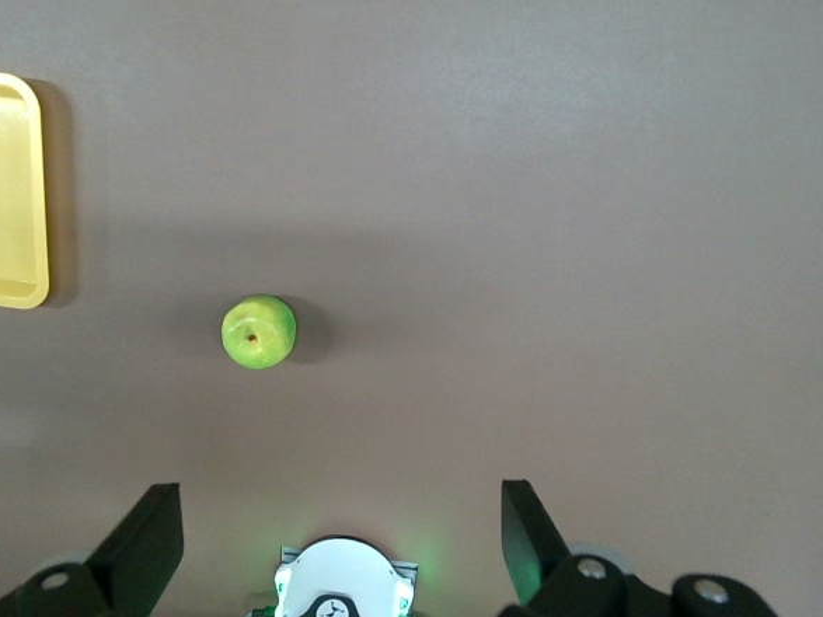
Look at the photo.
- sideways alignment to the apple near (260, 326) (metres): 0.11 to the left
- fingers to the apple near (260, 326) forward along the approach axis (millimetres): 420
